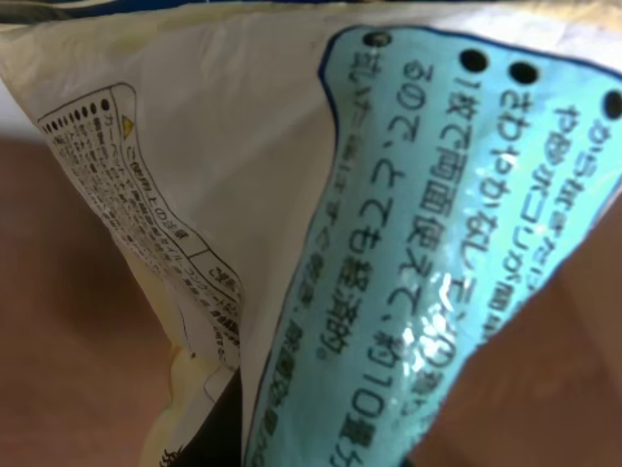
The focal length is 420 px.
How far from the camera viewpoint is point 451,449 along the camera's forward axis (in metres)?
0.53

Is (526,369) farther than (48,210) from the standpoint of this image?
Yes

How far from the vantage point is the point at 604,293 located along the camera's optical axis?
0.85 meters

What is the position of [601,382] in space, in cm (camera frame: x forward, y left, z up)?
(79.9, -53.1, -27.2)

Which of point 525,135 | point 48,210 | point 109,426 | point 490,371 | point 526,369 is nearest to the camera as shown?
point 525,135

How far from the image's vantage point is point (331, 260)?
0.06 meters

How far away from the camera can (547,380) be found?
2.327 ft

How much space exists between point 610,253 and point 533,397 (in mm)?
365

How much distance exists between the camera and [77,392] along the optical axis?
0.34 m

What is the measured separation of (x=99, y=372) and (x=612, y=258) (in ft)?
2.99

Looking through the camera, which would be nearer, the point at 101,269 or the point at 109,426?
the point at 109,426

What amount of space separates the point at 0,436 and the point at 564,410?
0.76 m

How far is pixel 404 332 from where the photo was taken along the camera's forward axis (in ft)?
0.20

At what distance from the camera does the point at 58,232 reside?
1.289 ft

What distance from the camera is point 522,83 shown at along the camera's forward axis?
0.174 ft

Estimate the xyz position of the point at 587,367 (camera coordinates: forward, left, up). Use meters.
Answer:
(0.796, -0.504, -0.246)

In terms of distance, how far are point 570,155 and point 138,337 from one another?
403 millimetres

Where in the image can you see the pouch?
[257, 195]
